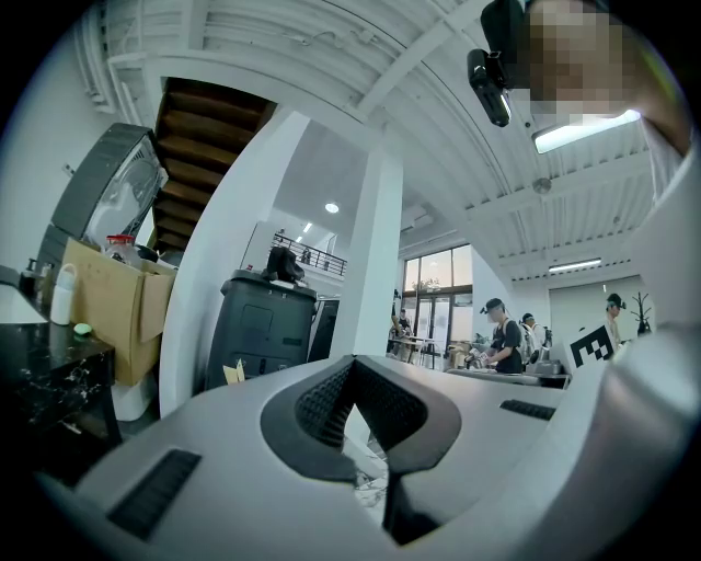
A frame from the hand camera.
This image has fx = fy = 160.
The surface at x=331, y=249 vs the surface at x=425, y=204: is the first one nearer the camera?
no
Next, the distance between the surface at x=331, y=249 and the surface at x=378, y=215. Report lengths in feet. Roughly is fine. Just the number.
22
Which sits in front relative to the camera, the surface at x=378, y=215 or the surface at x=401, y=181?
surface at x=378, y=215
Could you tell me how far apart the surface at x=276, y=312 and the surface at x=425, y=204 really are (feet)? Roughly is fine. Just the number.
20
Identify the one closer to the camera: the surface at x=491, y=334 or the surface at x=276, y=312.
surface at x=276, y=312
